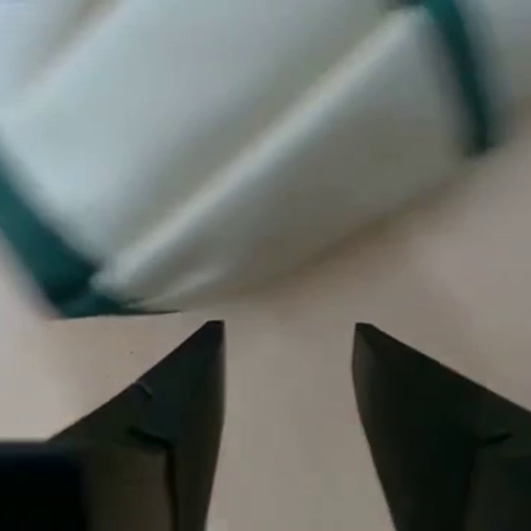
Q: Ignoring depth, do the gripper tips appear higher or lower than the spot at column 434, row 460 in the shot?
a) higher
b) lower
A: a
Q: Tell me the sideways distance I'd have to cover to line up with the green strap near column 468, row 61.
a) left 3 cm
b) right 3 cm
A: b
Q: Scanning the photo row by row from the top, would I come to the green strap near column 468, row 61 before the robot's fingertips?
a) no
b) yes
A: b
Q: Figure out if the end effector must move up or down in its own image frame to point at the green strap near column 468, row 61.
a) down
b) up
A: b
